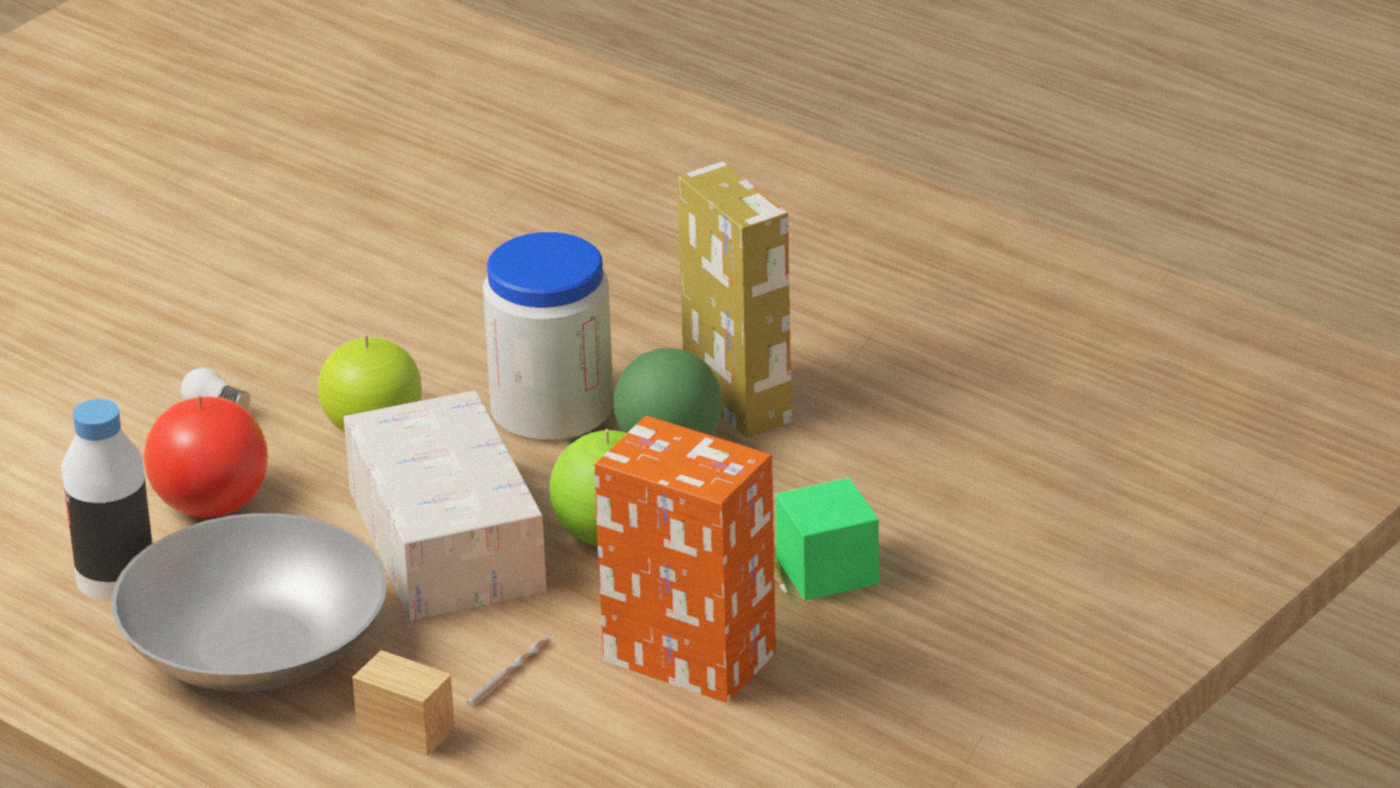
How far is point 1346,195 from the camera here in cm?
454.3

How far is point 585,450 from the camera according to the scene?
9.217 feet

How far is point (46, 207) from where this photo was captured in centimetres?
323.2

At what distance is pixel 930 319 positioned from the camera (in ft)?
10.064

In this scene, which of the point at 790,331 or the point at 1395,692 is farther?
the point at 1395,692

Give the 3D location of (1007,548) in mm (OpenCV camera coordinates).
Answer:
(204, 103, 2827)

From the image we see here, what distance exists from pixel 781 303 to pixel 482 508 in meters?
0.273

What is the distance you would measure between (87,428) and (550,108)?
2.308 feet

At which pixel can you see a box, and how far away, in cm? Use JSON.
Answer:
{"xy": [445, 505], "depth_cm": 277.5}

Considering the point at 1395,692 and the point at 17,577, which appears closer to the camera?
the point at 17,577

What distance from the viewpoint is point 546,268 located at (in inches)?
114.23

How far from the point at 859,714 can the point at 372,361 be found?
1.514 ft

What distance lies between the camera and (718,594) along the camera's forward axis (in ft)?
8.689

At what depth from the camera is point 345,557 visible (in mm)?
2781

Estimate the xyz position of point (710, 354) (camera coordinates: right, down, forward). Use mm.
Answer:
(7, -27, 2952)

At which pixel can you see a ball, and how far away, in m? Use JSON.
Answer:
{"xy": [668, 391], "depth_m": 2.881}

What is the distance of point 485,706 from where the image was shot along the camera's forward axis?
2.697 m

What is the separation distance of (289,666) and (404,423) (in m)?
0.253

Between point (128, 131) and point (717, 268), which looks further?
point (128, 131)
